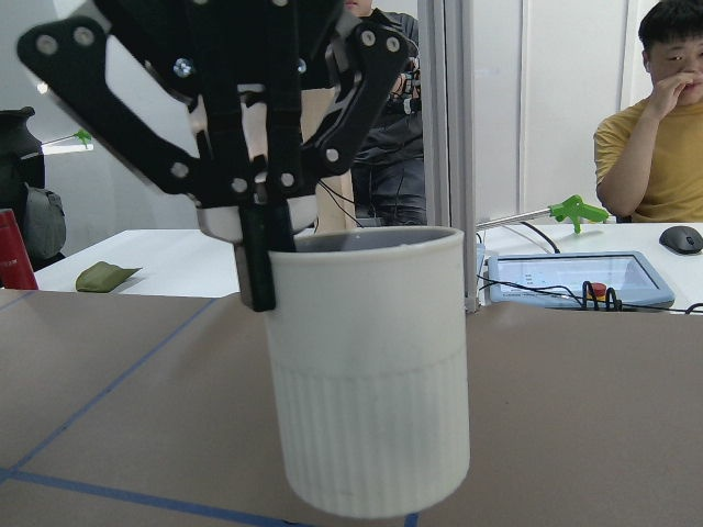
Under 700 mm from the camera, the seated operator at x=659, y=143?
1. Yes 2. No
2
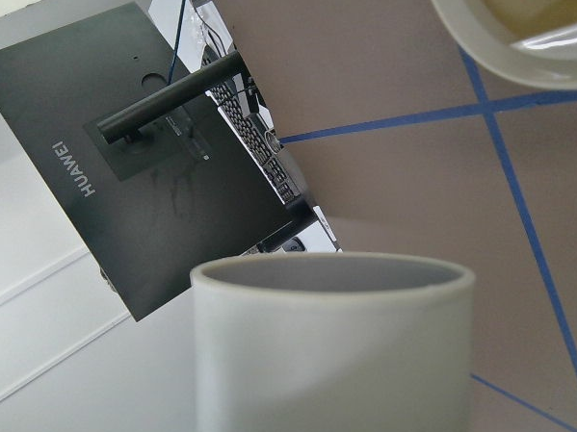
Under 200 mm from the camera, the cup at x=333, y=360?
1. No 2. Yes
2
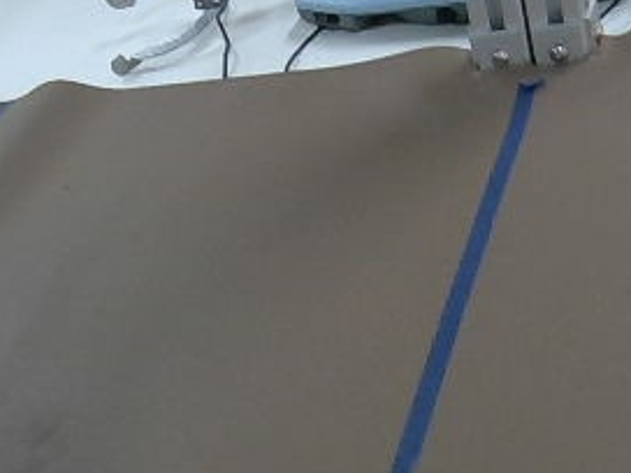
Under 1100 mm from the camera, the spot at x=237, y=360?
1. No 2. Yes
2
